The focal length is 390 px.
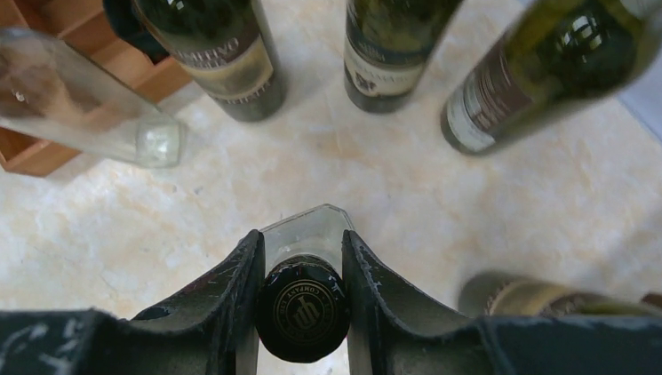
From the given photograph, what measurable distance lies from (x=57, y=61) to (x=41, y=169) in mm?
215

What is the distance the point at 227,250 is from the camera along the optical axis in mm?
388

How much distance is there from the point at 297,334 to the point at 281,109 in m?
0.32

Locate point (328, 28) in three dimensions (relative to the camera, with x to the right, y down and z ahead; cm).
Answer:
(-0.3, -17.1, 41.3)

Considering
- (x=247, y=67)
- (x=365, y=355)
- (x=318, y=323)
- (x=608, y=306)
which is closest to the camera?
(x=365, y=355)

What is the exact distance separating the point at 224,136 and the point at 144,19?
18.5cm

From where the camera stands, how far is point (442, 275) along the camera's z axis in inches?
15.09

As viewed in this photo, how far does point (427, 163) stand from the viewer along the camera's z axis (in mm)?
395

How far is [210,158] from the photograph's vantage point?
0.40 metres

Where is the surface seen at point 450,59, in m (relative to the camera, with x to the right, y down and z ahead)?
(0.126, -0.134, 0.407)

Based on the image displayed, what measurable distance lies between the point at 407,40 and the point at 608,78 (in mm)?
111

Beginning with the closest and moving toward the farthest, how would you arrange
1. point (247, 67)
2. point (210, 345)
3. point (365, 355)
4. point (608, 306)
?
1. point (210, 345)
2. point (365, 355)
3. point (608, 306)
4. point (247, 67)

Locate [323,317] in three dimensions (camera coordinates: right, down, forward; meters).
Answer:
(-0.002, 0.038, 0.113)

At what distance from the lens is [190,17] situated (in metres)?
0.21

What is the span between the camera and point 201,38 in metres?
0.23

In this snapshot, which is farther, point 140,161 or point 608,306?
point 140,161

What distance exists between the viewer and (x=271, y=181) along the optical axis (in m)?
0.40

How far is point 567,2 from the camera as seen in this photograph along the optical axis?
20.0 cm

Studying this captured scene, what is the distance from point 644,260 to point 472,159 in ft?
0.63

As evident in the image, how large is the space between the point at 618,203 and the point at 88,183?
0.54 m

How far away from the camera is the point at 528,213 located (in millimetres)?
389

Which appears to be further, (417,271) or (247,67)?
(417,271)

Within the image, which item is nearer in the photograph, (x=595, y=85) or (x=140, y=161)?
(x=595, y=85)
